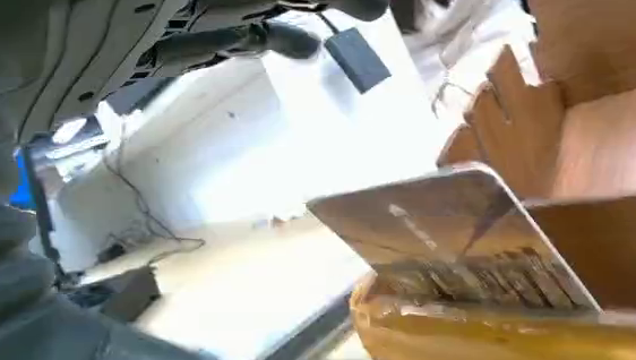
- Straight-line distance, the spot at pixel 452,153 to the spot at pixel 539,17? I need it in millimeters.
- It's about 90 mm.
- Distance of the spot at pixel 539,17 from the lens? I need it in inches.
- Roughly 8.7 in.
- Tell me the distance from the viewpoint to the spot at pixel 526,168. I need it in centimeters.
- That's 20.6 cm.
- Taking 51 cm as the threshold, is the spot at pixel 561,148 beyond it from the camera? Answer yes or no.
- no
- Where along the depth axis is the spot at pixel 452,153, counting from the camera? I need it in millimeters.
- About 187 mm.
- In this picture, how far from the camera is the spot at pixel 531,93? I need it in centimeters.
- Its depth is about 22.0 cm.
